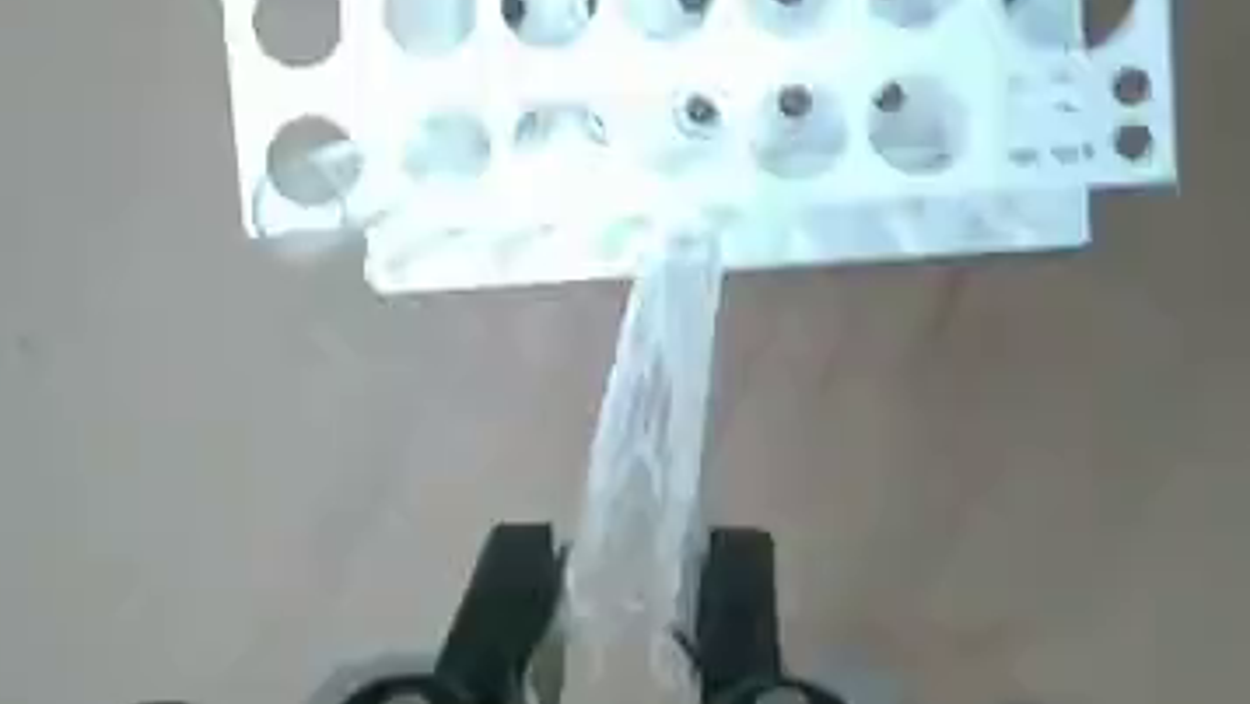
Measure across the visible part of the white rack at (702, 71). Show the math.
Actual span ≈ 21.7 cm
Opposite edges: (233, 128), (1172, 59)
Apparent span = sqrt((1172 - 233)^2 + (128 - 59)^2) = 942 px
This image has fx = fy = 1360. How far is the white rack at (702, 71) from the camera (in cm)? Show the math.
Depth = focal length * actual span / apparent span = 1360 * 21.7 / 942 = 31.3 cm
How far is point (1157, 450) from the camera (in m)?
0.416
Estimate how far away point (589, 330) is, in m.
0.422
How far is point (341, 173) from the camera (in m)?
0.321
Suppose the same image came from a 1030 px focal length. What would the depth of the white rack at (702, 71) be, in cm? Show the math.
Depth = focal length * actual span / apparent span = 1030 * 21.7 / 942 = 23.7 cm
